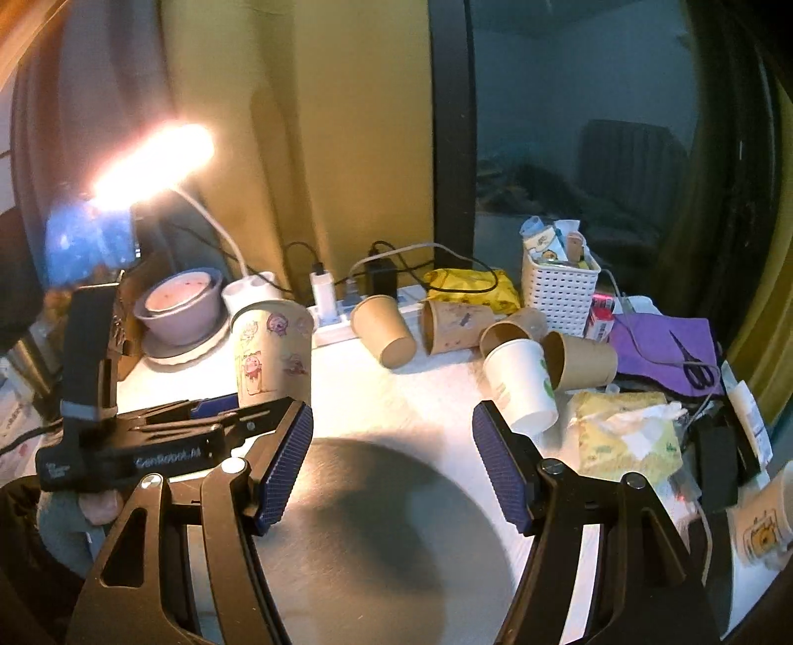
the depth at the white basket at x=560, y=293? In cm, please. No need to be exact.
36 cm.
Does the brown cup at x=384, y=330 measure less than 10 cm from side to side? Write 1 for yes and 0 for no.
1
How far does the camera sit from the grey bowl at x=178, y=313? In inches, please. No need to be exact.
14 in.
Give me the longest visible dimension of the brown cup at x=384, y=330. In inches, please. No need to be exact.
4 in.
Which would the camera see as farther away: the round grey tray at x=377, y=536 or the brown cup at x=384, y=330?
The brown cup.
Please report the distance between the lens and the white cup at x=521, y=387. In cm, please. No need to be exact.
27 cm.
